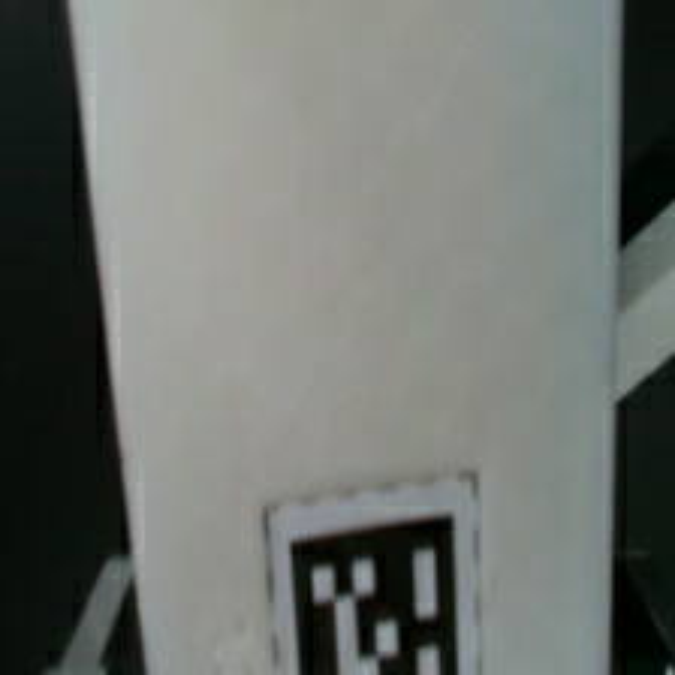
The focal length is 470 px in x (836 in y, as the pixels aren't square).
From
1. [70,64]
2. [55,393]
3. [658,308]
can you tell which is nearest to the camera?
[658,308]

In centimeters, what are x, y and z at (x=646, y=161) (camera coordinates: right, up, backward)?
(13.3, 4.2, -20.8)

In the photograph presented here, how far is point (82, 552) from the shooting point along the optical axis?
27.6 centimetres

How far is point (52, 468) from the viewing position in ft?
0.88

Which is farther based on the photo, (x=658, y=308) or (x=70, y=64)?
(x=70, y=64)

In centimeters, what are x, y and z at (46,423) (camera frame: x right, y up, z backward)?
(-16.2, -2.8, -26.1)

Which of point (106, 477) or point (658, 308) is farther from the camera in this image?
point (106, 477)

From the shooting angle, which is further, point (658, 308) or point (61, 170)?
point (61, 170)

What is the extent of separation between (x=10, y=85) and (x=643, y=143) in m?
0.29

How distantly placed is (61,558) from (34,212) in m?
0.12

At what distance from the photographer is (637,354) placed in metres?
0.20

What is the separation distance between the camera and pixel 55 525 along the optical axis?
0.901 feet

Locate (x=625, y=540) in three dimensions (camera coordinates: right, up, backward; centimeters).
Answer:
(14.4, -6.0, -24.2)

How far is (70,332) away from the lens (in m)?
0.25

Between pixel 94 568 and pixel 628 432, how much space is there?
0.952ft

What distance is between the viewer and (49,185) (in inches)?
9.19

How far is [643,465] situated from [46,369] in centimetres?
30.7

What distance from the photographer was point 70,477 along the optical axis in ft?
0.88

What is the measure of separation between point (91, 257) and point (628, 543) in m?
0.28

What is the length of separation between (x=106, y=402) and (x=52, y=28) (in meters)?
0.11

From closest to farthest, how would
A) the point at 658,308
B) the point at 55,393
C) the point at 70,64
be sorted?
the point at 658,308 < the point at 70,64 < the point at 55,393

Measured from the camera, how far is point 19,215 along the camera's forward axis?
0.782 feet

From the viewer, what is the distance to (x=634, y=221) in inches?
8.39
